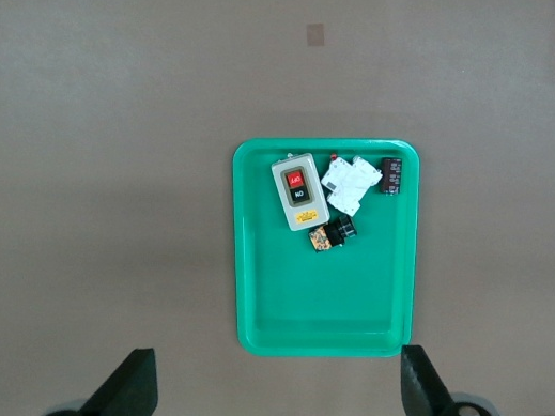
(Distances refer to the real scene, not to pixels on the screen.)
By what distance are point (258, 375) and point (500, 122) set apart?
54.6 centimetres

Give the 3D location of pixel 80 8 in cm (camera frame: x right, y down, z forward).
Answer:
(-27.5, -28.0, 59.0)

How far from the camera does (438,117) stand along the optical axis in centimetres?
57.9

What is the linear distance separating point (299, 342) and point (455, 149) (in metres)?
0.38

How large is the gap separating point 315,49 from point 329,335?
43.2 centimetres

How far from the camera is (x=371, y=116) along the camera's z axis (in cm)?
58.6

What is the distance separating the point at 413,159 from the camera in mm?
571

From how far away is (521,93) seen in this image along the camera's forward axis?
563mm

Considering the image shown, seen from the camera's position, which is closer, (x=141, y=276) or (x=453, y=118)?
(x=453, y=118)

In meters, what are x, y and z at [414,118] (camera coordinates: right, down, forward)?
(0.198, -0.130, 0.582)

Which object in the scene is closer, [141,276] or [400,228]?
[400,228]

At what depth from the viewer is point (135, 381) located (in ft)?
0.45

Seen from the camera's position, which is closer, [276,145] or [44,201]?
[276,145]

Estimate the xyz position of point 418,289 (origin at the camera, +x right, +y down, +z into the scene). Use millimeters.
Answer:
(221, 127, 636)

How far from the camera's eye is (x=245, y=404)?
0.70 meters

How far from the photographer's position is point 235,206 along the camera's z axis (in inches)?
23.81

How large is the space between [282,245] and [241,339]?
0.16 metres

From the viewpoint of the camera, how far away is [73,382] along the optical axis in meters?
0.72

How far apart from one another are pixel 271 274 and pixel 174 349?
20.6cm

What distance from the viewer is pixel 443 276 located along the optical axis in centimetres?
62.8

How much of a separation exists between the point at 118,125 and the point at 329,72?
0.32 m
